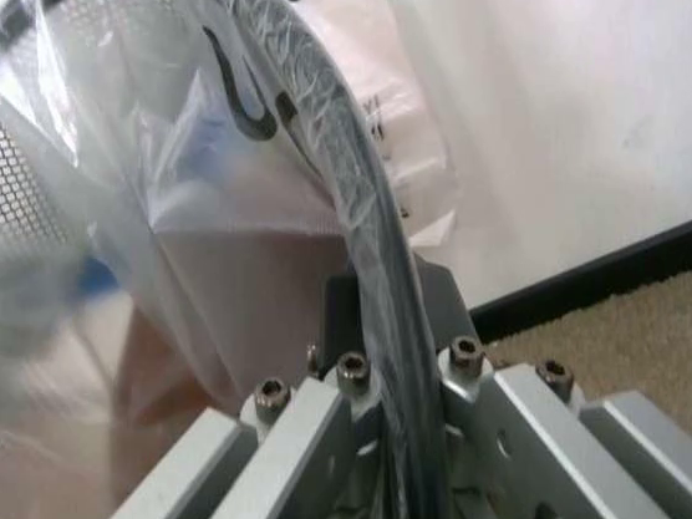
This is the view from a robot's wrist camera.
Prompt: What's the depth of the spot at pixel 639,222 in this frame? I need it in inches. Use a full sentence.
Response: Along the camera's viewing axis, the spot at pixel 639,222 is 18.9 inches out.

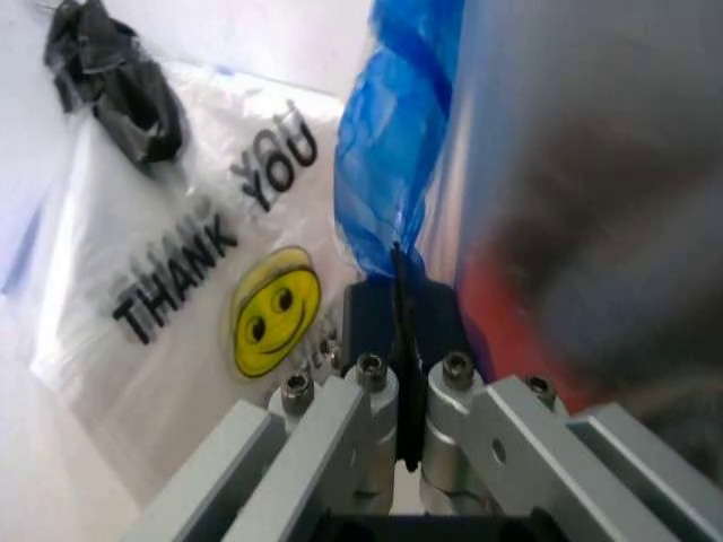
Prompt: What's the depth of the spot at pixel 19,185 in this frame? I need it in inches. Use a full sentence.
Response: Along the camera's viewing axis, the spot at pixel 19,185 is 11.4 inches out.

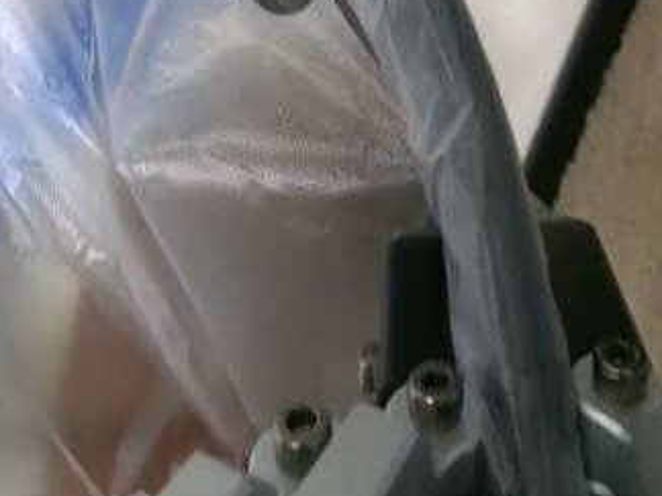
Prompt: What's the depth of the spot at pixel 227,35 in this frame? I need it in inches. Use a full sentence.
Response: Along the camera's viewing axis, the spot at pixel 227,35 is 6.2 inches out.

